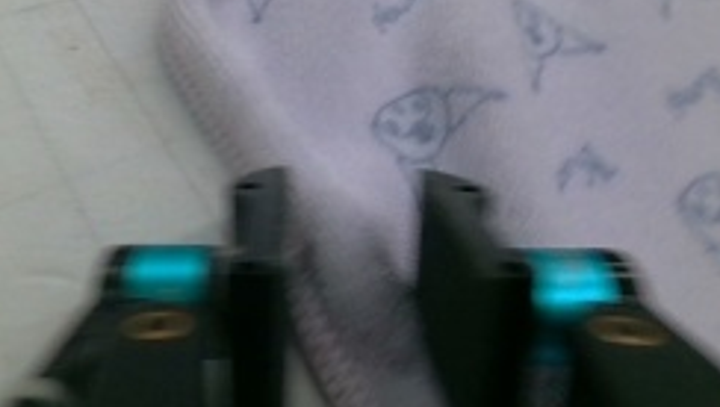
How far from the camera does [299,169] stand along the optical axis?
10.3 cm

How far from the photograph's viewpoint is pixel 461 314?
8.2 cm

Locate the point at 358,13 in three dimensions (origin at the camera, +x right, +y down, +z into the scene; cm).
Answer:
(-0.1, -4.1, 13.7)

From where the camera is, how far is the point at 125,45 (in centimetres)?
13.3

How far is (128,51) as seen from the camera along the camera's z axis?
132 mm

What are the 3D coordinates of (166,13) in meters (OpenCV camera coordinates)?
(-0.040, -0.039, 0.128)

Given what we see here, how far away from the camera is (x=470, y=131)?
12.0cm

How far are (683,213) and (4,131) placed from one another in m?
0.13

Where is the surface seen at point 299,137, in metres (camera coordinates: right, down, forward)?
(-0.011, -0.011, 0.109)

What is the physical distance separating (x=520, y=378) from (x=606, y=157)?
6.5 centimetres

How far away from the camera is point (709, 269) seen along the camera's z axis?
4.51 inches

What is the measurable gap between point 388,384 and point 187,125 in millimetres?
60

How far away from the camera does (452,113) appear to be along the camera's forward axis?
123mm

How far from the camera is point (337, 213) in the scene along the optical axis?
10.1 centimetres

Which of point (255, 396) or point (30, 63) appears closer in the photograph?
point (255, 396)

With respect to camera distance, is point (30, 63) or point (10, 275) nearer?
point (10, 275)

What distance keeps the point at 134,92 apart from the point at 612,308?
3.82 inches

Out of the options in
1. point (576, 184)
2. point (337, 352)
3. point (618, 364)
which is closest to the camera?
point (618, 364)

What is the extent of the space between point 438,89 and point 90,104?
6.9 cm

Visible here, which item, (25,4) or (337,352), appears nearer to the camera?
(337,352)

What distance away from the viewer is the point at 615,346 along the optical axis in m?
0.07

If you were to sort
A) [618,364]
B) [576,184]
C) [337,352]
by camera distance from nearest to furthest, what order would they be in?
[618,364]
[337,352]
[576,184]

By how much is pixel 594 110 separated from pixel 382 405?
0.08 meters
